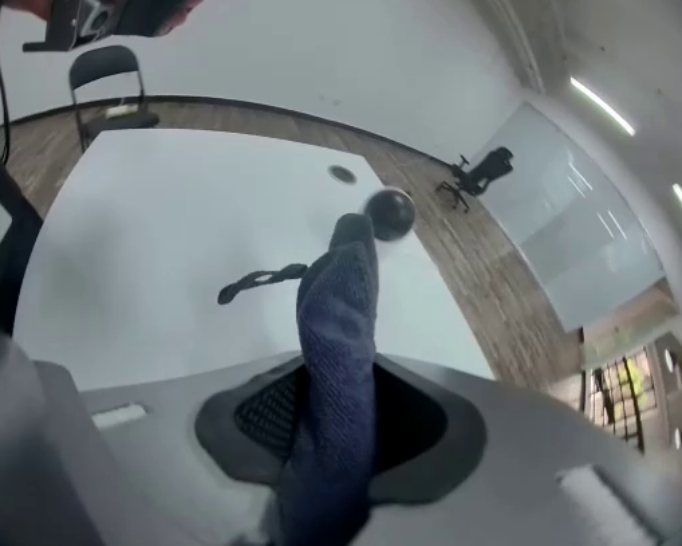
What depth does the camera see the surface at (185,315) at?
0.15 metres.

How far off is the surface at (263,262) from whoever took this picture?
0.21 metres.

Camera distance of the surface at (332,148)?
1.97 metres.

